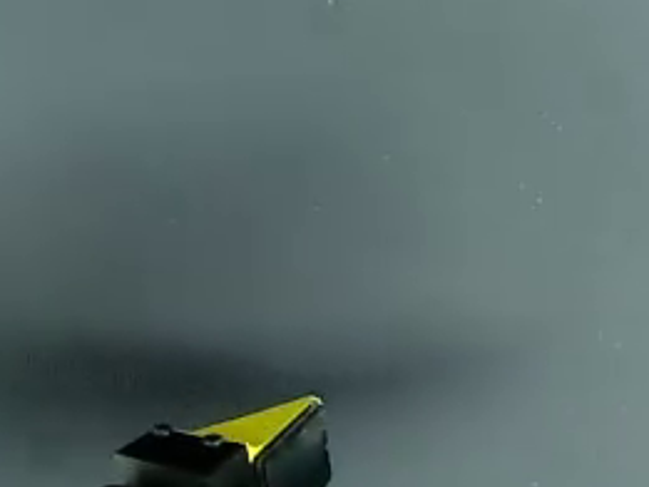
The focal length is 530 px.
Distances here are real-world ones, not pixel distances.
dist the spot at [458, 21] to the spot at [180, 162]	5.1 inches.
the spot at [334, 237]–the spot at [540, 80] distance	4.5 inches.
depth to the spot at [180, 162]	7.7 inches.
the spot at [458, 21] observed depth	8.3 inches.
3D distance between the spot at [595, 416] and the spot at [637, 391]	1.0 inches.
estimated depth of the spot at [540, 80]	8.3 inches.
